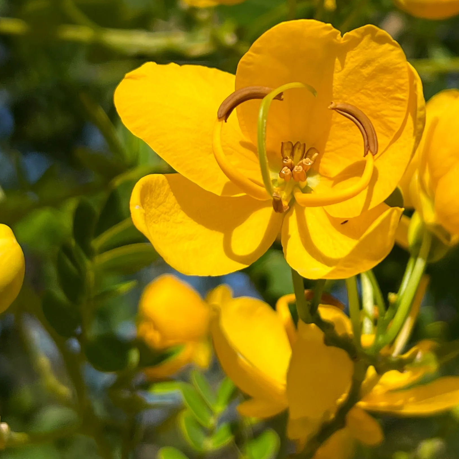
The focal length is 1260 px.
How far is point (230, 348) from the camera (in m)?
0.18
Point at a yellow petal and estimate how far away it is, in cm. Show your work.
Position in the image: (201, 226)
Endpoints: (129, 204), (270, 245)
Size in the image = sqrt((270 - 129)**2 + (245 - 204)**2) = 147 px
Physical size ~ 2.0 cm
Distance from the camera = focal length * physical size / size in the image = 1260 * 2.0 / 147 = 17.1 cm
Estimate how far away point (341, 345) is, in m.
0.17
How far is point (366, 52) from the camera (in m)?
0.17
